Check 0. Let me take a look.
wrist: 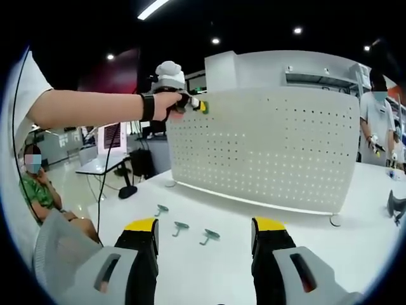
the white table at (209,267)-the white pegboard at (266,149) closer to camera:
The white table.
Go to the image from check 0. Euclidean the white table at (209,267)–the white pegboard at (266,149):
33.5cm.
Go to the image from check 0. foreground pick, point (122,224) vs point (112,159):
Point (122,224).
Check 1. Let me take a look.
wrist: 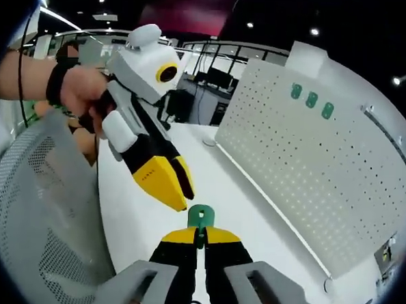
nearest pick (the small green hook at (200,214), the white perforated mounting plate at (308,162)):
The small green hook.
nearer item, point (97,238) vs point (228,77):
Point (97,238).
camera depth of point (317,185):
27.6cm.
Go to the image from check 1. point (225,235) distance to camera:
8.6cm.
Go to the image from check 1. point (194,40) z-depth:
490.7cm.
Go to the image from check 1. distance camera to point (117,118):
10.0cm.
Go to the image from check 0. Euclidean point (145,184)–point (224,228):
45.9cm.
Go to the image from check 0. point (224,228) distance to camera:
32.8cm.
